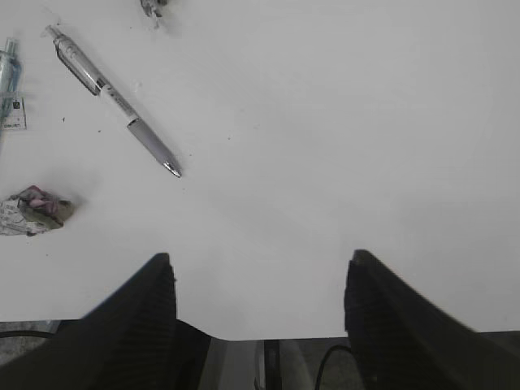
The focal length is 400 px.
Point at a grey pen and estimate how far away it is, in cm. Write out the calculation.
Position in the image: (71, 54)
Opposite edges: (46, 27), (179, 177)
Size in pixels = sqrt((179 - 46)^2 + (177 - 27)^2) = 200 px
True size: about 15.1 cm
Depth = focal length * true size / size in pixels = 400 * 15.1 / 200 = 30.2 cm
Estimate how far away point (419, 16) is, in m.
0.301
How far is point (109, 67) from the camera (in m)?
0.313
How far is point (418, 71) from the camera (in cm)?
30.6
